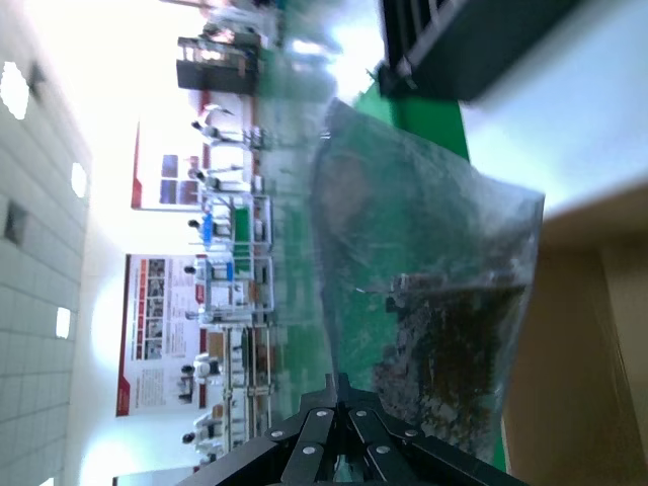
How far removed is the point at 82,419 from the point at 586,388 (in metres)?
7.985

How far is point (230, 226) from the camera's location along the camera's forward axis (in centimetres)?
674.7

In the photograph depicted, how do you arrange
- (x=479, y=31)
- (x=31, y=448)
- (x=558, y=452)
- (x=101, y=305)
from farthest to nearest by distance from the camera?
(x=101, y=305)
(x=31, y=448)
(x=479, y=31)
(x=558, y=452)

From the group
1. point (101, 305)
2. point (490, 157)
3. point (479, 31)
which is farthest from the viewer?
point (101, 305)

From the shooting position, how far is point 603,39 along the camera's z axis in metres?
0.433

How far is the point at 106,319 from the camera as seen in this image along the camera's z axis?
7007 mm

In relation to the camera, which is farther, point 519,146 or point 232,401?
point 232,401

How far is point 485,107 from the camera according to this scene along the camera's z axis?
0.612m

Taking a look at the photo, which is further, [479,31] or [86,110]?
[86,110]

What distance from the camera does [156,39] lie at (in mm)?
7591

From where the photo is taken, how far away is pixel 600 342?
396 mm

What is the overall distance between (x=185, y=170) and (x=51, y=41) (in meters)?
2.919

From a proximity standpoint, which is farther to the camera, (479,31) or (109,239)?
(109,239)

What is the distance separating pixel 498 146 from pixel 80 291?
26.002 ft

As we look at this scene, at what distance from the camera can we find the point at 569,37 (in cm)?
47.3

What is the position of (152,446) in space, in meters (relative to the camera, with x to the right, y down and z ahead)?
(-2.913, 3.533, 6.788)

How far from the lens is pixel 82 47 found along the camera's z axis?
7008 mm

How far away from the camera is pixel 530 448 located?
1.131 ft

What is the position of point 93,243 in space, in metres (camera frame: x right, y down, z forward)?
(-4.182, 0.043, 7.249)

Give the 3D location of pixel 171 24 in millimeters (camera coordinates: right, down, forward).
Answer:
(-2867, -4145, 7540)

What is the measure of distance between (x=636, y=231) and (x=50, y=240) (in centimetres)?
706.5

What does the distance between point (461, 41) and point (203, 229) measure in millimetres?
6185

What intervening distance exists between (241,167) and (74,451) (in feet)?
18.447
